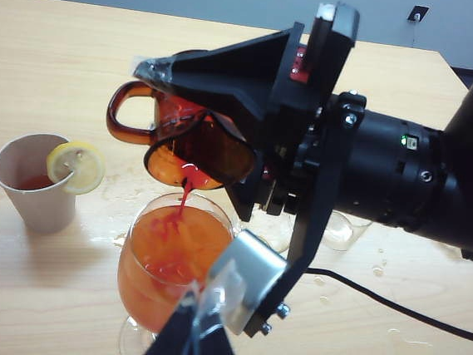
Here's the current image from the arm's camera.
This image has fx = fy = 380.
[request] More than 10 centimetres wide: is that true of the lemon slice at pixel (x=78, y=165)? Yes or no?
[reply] No.
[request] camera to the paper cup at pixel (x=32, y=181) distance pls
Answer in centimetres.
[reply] 41.5
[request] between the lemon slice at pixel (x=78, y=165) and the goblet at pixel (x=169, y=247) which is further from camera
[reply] lemon slice
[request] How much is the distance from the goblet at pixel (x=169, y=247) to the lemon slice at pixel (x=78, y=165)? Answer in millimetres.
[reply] 178
